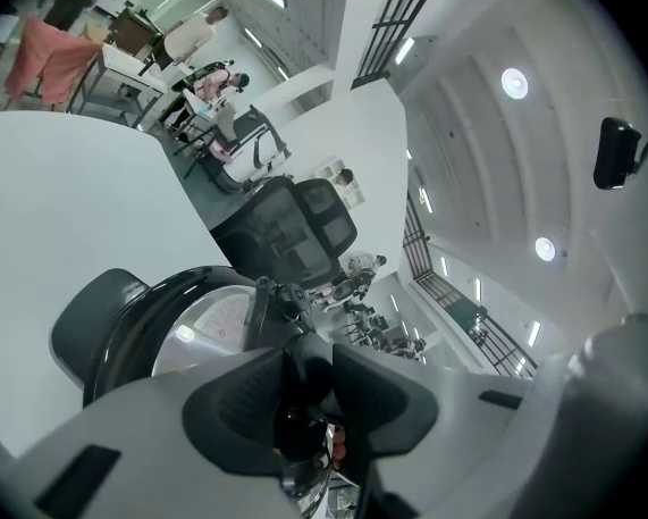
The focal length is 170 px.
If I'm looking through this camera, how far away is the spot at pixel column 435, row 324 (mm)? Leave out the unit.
4719
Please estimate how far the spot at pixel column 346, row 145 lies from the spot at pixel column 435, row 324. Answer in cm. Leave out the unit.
552.3
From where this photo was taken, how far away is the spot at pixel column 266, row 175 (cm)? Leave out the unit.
315.7
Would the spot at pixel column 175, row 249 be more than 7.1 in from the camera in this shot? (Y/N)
Y.
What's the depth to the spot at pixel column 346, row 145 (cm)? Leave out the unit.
340.5
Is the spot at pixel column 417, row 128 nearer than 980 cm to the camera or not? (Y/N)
Y.
